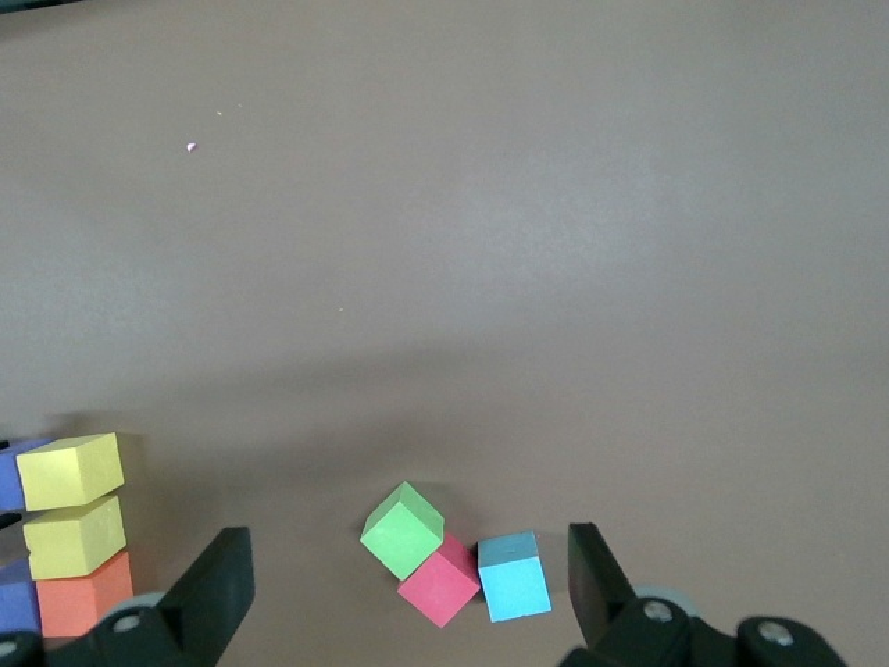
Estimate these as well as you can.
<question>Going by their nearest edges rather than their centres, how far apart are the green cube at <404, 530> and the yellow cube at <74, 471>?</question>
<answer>27.5 centimeters</answer>
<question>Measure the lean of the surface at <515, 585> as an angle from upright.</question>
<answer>89°</answer>
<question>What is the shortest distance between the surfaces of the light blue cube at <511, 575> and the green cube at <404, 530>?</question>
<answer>4.4 centimeters</answer>
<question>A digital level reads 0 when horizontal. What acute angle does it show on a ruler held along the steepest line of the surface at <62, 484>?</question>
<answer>1°</answer>
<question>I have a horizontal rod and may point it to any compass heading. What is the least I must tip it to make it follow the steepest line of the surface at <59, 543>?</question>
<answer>2°</answer>
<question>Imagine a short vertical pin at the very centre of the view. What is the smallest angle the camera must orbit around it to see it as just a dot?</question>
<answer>6°</answer>
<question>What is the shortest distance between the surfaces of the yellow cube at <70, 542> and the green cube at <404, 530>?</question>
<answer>27.8 centimeters</answer>
